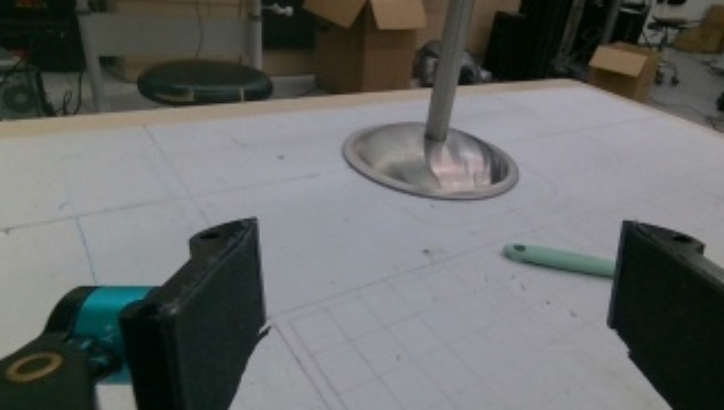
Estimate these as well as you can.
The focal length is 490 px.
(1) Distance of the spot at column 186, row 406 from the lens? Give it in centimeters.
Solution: That's 6.7 cm.
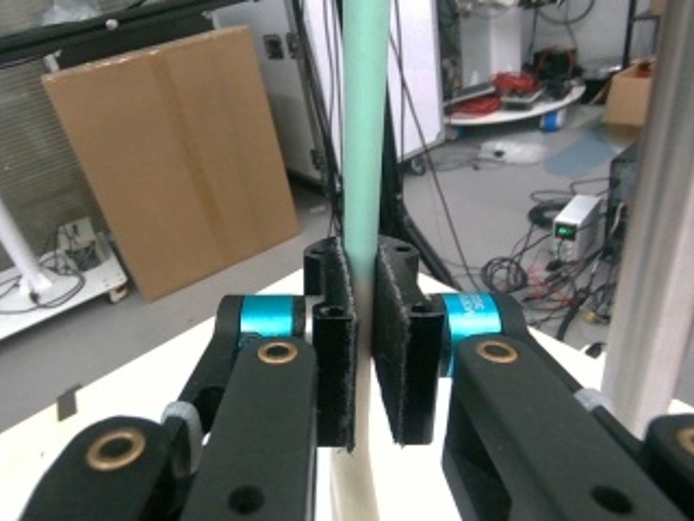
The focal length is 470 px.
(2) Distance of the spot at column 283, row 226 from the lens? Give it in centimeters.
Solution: That's 213.1 cm.
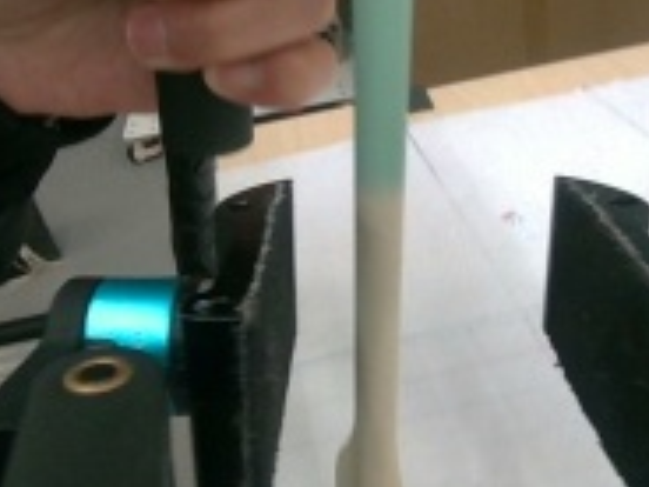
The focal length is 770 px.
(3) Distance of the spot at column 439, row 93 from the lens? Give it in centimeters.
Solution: That's 57.8 cm.
